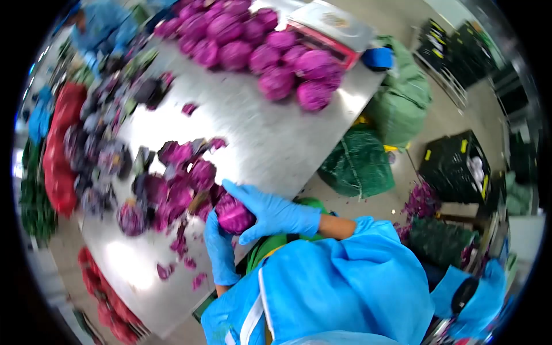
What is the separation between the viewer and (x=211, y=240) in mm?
308

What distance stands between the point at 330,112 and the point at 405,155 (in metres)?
1.24

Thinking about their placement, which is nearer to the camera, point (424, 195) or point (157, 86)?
point (157, 86)

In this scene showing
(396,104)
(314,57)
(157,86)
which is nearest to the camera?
(314,57)

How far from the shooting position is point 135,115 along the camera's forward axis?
0.51 metres

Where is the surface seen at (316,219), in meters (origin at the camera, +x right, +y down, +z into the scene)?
(0.062, 0.090, 0.302)

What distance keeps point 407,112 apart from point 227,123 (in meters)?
0.72

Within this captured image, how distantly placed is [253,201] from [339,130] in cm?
35.5

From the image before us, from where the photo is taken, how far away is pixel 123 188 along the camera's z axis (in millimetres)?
452

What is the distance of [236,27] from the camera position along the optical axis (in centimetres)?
43.1

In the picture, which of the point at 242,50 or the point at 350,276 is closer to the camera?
the point at 350,276

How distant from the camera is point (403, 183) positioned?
1.32 m

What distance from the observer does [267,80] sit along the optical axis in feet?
1.50

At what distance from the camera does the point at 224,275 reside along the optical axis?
0.988ft

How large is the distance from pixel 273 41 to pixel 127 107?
633mm

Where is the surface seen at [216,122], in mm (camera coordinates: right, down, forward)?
(-207, -147, 525)

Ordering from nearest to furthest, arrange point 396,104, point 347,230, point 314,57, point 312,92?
point 347,230 < point 314,57 < point 312,92 < point 396,104

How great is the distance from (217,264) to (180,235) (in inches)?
9.66

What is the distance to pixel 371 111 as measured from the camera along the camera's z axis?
33.37 inches

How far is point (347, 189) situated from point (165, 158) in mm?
932

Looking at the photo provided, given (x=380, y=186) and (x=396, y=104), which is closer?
(x=396, y=104)

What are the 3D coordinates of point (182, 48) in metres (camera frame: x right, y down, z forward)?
(-0.373, -0.456, 0.478)

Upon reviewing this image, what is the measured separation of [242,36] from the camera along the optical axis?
460 millimetres
